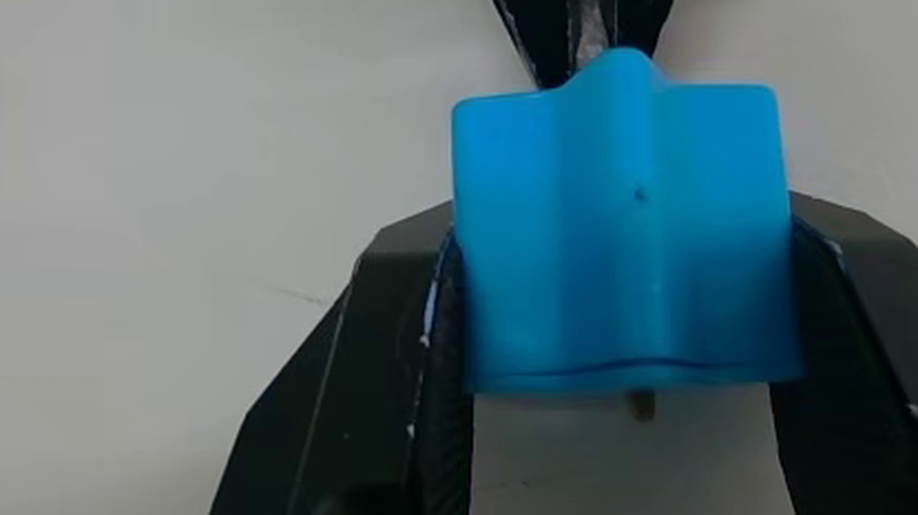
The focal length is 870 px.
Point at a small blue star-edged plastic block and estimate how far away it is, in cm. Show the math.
Position in the image: (620, 195)
Opposite edges: (612, 52), (633, 387)
Size in pixels = sqrt((633 - 612)**2 + (387 - 52)**2) = 336 px
Real size ~ 3.0 cm
Depth = focal length * real size / size in pixels = 870 * 3.0 / 336 = 7.8 cm
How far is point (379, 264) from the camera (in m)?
0.077
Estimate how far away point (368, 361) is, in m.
0.067
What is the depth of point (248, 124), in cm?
10.9
